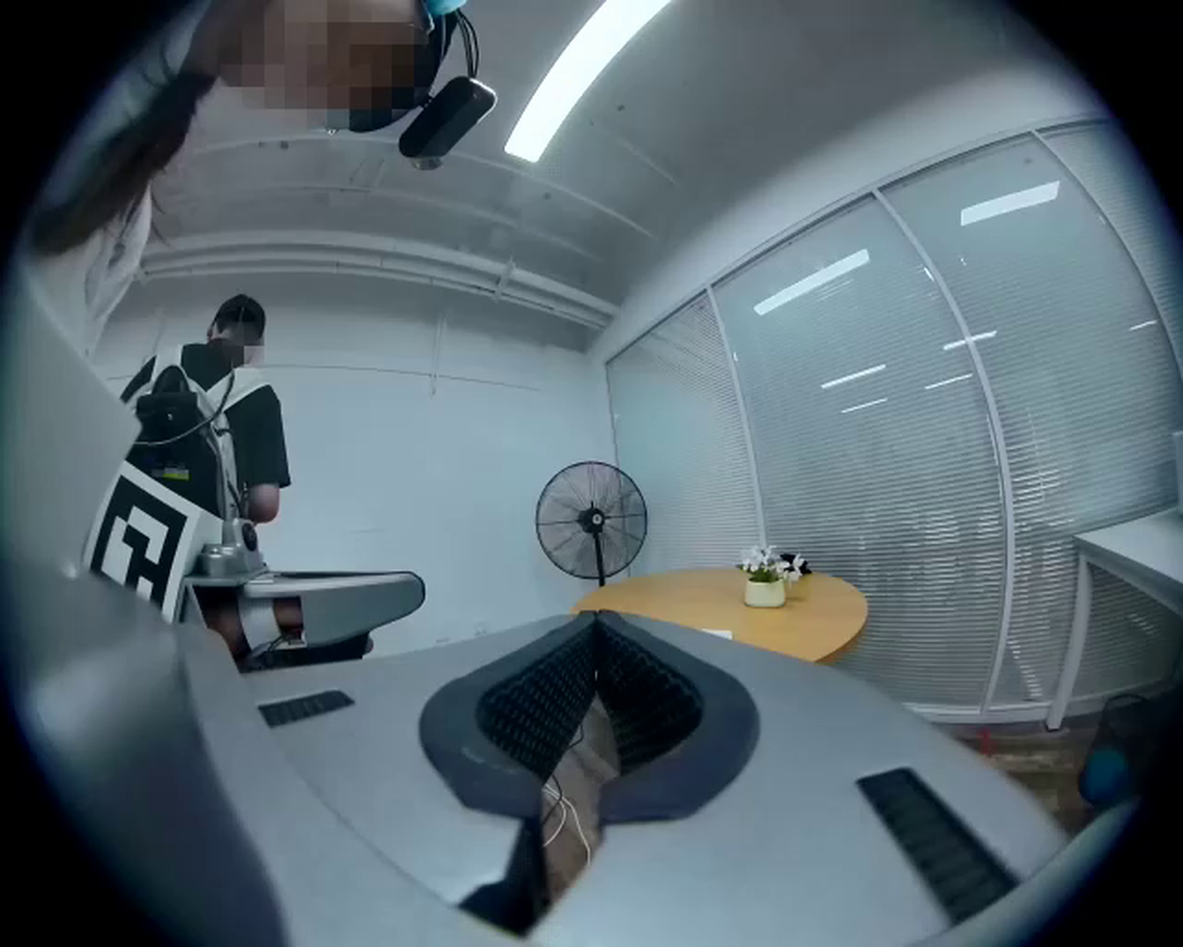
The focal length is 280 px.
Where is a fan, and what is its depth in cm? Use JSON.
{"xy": [594, 518], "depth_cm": 184.5}
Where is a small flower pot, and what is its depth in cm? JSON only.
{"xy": [762, 592], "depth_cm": 72.3}
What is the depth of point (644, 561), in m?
1.962
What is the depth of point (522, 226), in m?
1.804
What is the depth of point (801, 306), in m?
1.084
